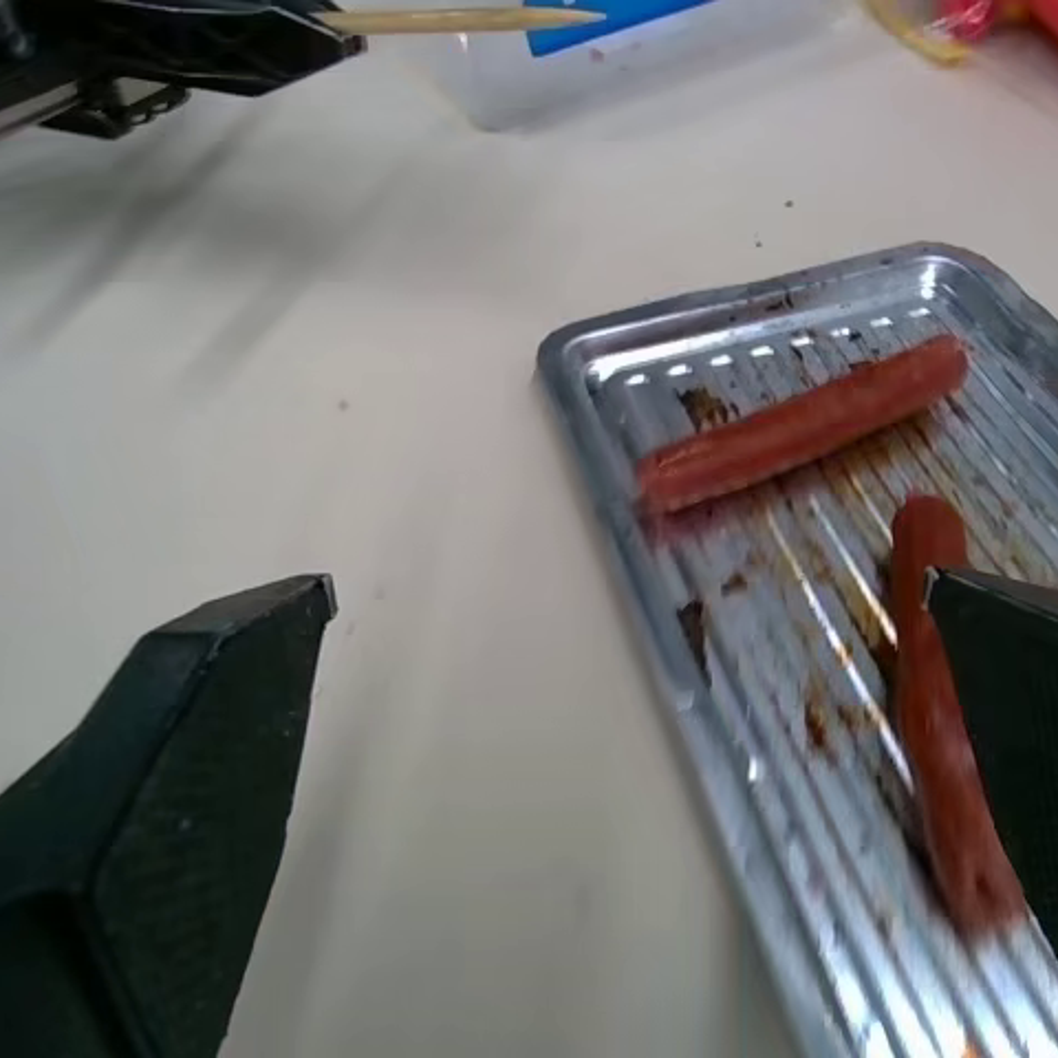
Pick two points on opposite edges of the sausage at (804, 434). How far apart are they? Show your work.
Physical size ≈ 1.7 cm
Opposite edges: (790, 398), (815, 459)
Apparent size = sqrt((815 - 790)^2 + (459 - 398)^2) = 66 px
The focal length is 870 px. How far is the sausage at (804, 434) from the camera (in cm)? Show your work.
Distance = focal length * physical size / apparent size = 870 * 1.7 / 66 = 22.4 cm
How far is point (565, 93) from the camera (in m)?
0.347
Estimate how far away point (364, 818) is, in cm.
17.5
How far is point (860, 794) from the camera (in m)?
0.168
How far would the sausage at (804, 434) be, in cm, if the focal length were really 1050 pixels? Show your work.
Distance = focal length * physical size / apparent size = 1050 * 1.7 / 66 = 27.0 cm
